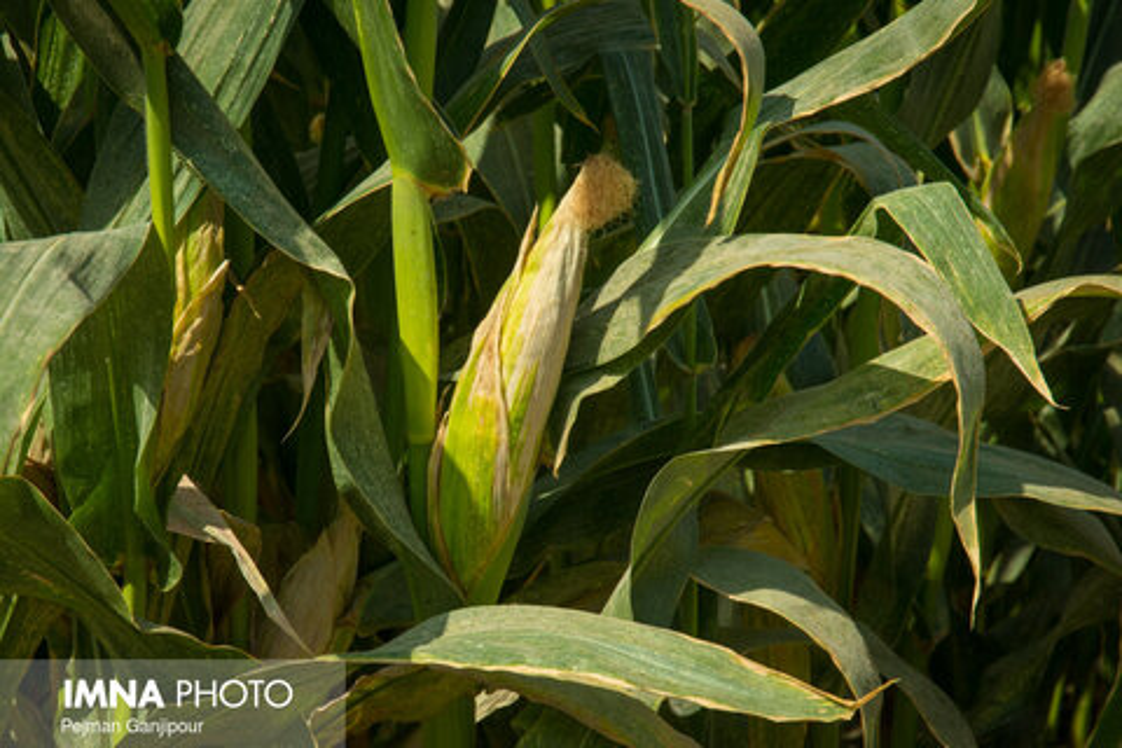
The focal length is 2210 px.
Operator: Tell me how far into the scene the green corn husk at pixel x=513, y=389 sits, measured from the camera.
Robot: 129 centimetres
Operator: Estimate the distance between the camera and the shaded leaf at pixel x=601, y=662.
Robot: 116 centimetres
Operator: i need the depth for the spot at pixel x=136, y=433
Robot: 131 centimetres
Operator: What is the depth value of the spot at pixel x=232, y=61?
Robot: 135 centimetres
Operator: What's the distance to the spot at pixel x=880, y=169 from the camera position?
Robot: 146 centimetres
